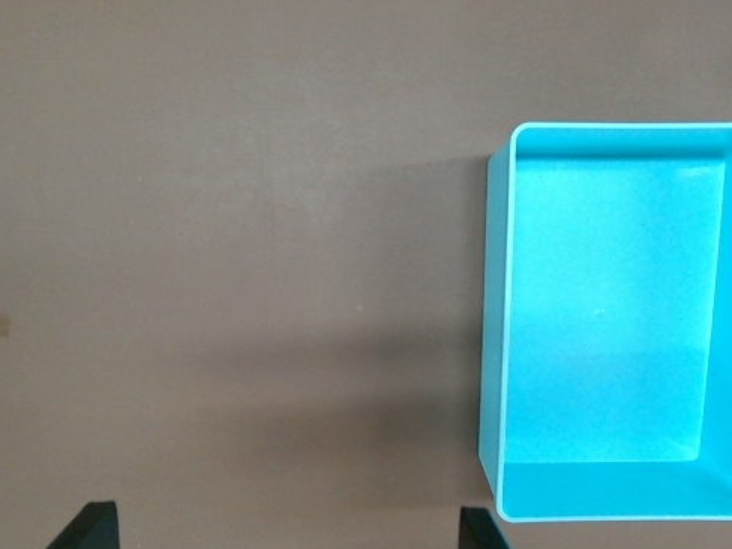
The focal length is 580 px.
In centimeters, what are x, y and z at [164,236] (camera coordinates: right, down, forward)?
(-19.0, -3.6, 53.9)

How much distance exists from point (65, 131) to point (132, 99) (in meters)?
0.070

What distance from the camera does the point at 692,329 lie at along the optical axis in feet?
1.875

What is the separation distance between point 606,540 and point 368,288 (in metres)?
0.354

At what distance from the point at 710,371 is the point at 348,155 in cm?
40.5

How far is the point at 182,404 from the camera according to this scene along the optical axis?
0.552 m

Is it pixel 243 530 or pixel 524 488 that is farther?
pixel 243 530

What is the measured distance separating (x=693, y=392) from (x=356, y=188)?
384mm

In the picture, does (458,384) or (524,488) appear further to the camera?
(458,384)

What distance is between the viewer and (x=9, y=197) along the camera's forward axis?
528 millimetres

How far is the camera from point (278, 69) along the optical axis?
533 millimetres

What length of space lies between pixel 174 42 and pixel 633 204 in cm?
44.8

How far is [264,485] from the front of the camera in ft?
1.843

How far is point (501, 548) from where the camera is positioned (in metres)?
0.124

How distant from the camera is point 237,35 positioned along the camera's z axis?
20.83 inches

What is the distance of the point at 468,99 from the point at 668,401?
34.9 centimetres

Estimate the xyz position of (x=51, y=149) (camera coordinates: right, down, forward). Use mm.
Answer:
(-292, -116, 527)

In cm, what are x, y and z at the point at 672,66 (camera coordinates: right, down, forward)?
(27.8, -18.8, 55.2)

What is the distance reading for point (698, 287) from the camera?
0.569 meters

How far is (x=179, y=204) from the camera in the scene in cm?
53.7
